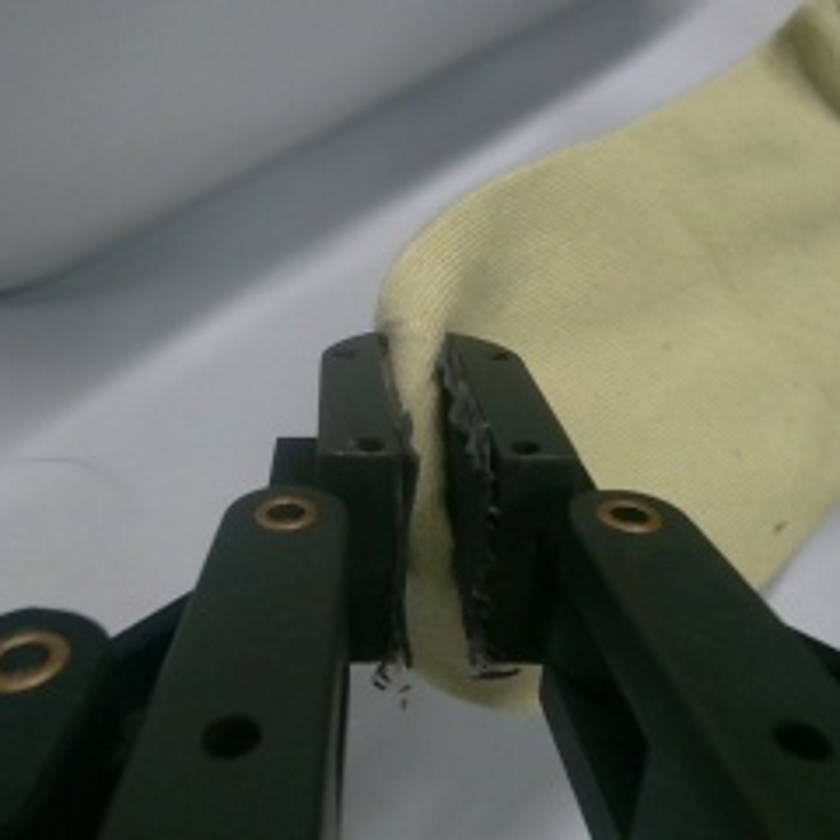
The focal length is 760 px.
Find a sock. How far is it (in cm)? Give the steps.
Location: (747, 271)
Opposite edges: (619, 131), (831, 506)
Size in the image = √((831 − 619)² + (506 − 131)²) = 431 px
Real size ≈ 7.9 cm
Distance = focal length × real size ÷ size in the image = 760 × 7.9 ÷ 431 = 13.9 cm
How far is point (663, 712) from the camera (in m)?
0.06
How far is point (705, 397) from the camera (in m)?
0.13
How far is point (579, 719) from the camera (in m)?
0.08
